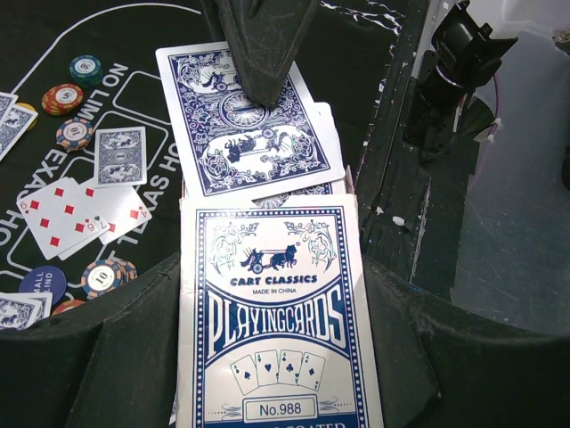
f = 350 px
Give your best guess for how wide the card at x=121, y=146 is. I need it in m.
Approx. 0.062 metres
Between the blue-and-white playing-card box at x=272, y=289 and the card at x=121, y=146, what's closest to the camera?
The blue-and-white playing-card box
